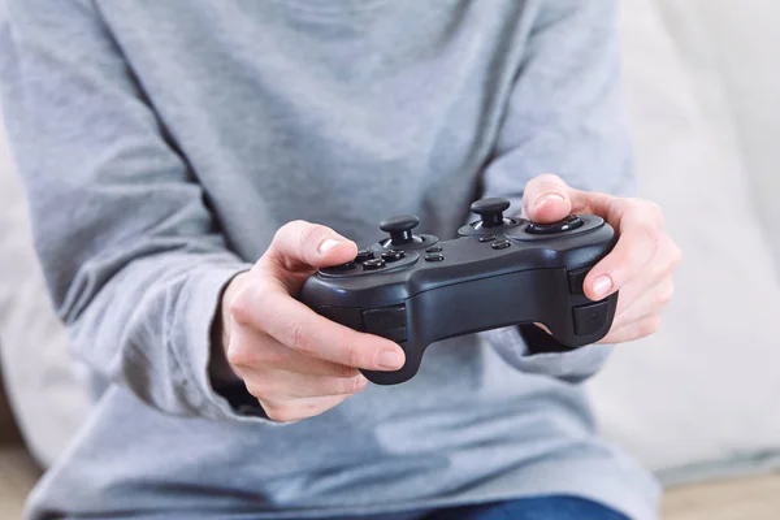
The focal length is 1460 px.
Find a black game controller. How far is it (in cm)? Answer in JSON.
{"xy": [469, 282], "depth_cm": 69.7}
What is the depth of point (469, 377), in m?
0.938
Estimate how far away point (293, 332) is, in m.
0.687
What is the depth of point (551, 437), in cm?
95.0
